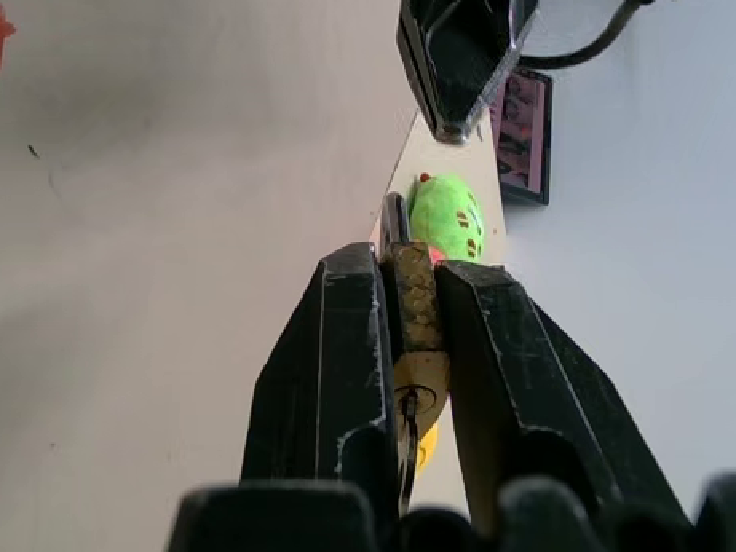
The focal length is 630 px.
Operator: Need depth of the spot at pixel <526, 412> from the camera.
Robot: Approximately 6.6 centimetres.
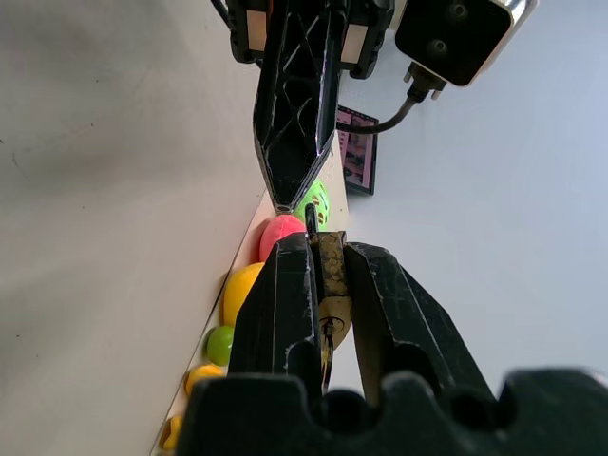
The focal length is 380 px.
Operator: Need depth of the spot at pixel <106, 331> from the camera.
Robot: Approximately 20.0 centimetres.
